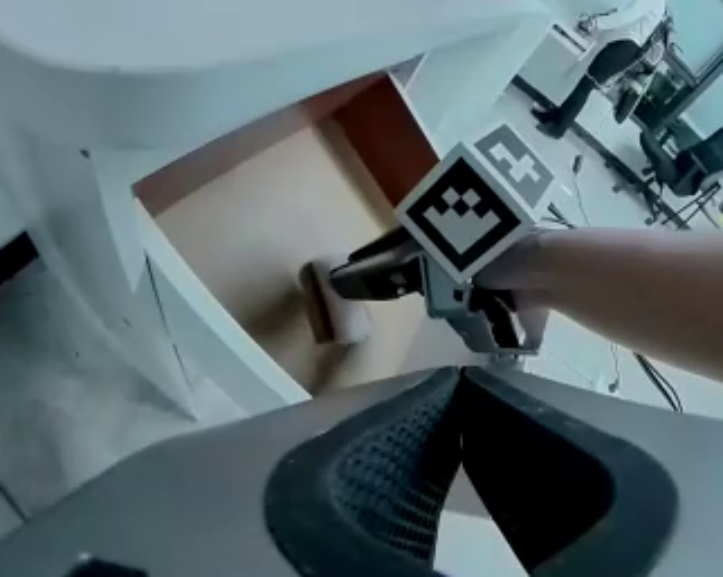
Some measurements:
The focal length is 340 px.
**Quick one: depth of the surface at (647, 158) in m?**
approx. 1.96 metres

**What's the depth of the surface at (694, 151) in this frame in m?**
approx. 1.77 metres

**Which of these is closer to the viewer: the surface at (438, 378) or the surface at (306, 367)?**
the surface at (438, 378)

**Need depth of the surface at (670, 113) from the camera. Report lengths in m.**
approx. 1.99 metres

**Can you tell how far the surface at (697, 427) is from the camera in m?**
approx. 0.06 metres

**distance from camera to the surface at (636, 126) in m?**
approx. 2.06 metres

**In the actual world, the surface at (670, 113) is how far from the surface at (647, 158) in m?**
approx. 0.76 metres

